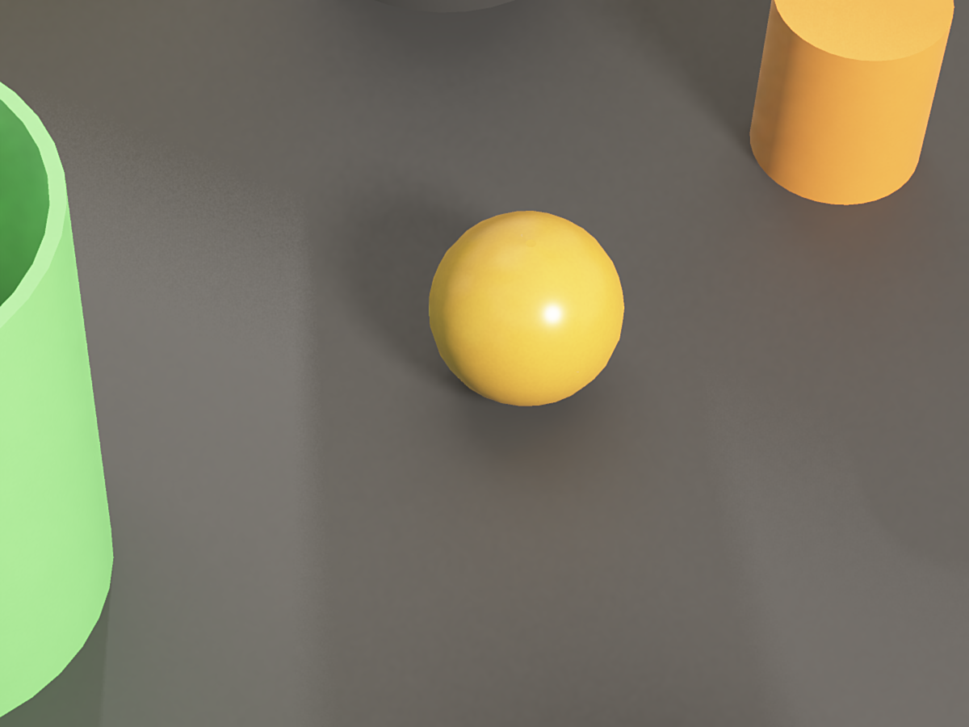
<question>Give me the range from the camera to the ball at (526, 308). Use meters. Number only.</question>
<answer>0.550</answer>
<question>i need the depth for the cylinder at (847, 94)
Use meters. Number only.</question>
<answer>0.595</answer>
<question>How far would I have to move to get from the cylinder at (847, 94) to the ball at (526, 308) in a straight line in meters? Number only.</question>
<answer>0.100</answer>
<question>Hey, which is nearer the camera, pixel (53, 357) or pixel (398, 5)?</question>
<answer>pixel (53, 357)</answer>
<question>How far from the camera would you say pixel (782, 502) is in meters? Number only.</question>
<answer>0.567</answer>
<question>Tell me how far into the scene pixel (421, 423) sits, measured from the camera. Use meters. Number only.</question>
<answer>0.577</answer>
